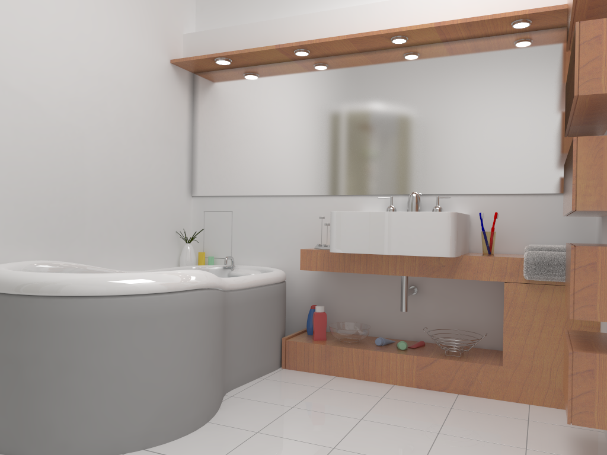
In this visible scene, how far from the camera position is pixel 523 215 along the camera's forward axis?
2.88 m

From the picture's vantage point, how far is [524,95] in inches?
113

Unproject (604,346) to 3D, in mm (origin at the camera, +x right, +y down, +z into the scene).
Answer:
(1048, 413, 1827)

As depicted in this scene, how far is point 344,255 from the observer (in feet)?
9.63

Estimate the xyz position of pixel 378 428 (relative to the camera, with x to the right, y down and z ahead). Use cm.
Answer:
(31, 84, 220)

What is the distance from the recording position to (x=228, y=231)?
367 centimetres

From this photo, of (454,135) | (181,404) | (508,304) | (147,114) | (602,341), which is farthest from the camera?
(147,114)

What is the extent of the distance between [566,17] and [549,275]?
4.33 ft

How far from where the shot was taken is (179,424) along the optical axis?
2061 mm

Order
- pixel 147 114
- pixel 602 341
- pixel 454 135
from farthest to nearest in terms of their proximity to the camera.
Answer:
pixel 147 114, pixel 454 135, pixel 602 341

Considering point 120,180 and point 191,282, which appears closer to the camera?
point 191,282

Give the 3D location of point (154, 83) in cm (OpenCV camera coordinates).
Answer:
(-97, -93, 341)

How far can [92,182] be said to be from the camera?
296cm

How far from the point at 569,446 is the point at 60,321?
1.98 meters

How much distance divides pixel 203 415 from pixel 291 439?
0.40m

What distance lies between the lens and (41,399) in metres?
1.85

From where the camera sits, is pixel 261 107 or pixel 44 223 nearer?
pixel 44 223

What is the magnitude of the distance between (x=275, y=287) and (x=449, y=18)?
5.91ft

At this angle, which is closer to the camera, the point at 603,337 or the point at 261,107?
the point at 603,337

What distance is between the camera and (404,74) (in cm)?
315

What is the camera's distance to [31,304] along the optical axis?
73.2 inches

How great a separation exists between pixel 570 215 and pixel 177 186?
8.03 feet

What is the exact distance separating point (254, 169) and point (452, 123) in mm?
1327
